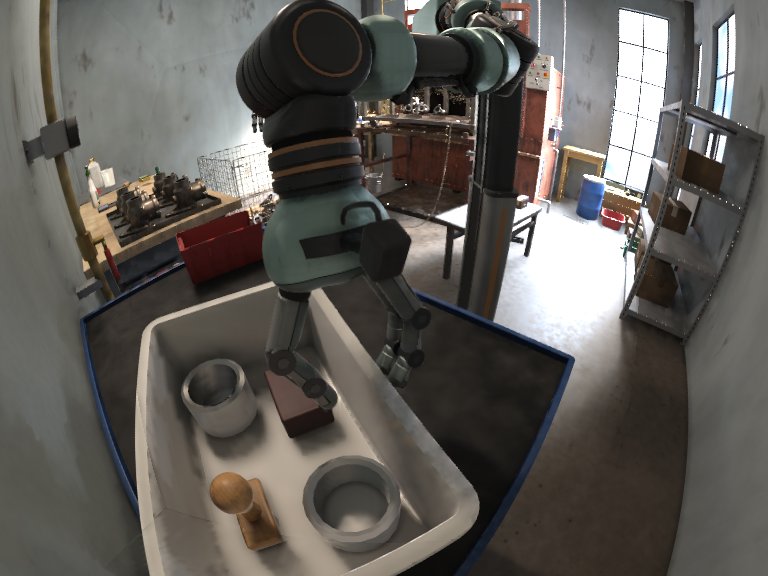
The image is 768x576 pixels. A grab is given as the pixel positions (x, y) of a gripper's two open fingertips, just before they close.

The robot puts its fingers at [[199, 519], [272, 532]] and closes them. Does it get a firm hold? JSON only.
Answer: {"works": false, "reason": "slips"}

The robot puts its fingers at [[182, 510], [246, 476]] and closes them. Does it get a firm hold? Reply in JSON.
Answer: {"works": false, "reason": "slips"}

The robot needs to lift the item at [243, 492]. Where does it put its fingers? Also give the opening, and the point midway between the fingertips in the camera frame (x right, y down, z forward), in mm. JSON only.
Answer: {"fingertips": [[217, 524], [262, 479]], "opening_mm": 52, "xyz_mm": [-106, 158, 187]}

